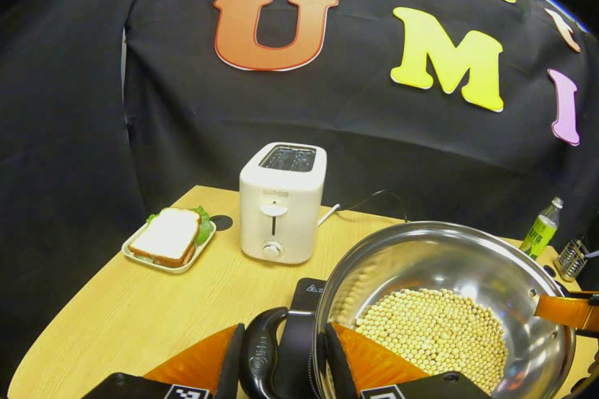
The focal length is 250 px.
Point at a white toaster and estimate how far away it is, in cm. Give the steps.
Position in the image: (285, 170)
Edges: (240, 196), (319, 207)
Span in pixels = sqrt((319 - 240)^2 + (207 - 196)^2) = 80 px
Actual span: about 11.4 cm
Depth = focal length * actual span / span in pixels = 250 * 11.4 / 80 = 35.6 cm
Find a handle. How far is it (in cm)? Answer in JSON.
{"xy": [257, 365], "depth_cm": 10.9}
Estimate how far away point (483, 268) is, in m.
0.222
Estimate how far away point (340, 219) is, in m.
0.561
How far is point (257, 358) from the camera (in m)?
0.113
